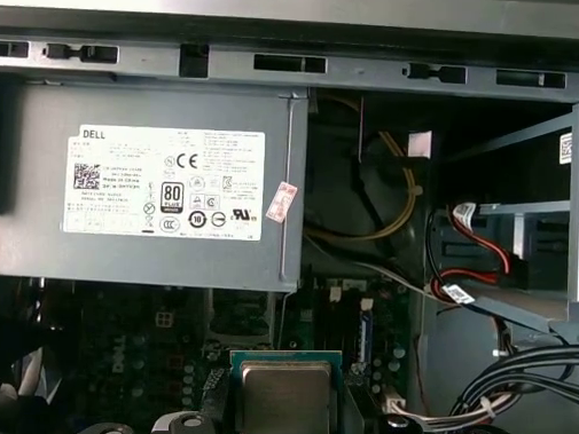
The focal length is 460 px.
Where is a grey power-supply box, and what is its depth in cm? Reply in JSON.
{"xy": [147, 198], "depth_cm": 17.8}
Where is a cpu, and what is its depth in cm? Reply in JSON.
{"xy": [287, 407], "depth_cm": 15.0}
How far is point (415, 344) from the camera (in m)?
0.325
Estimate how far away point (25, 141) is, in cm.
17.8
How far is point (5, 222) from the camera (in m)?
0.177
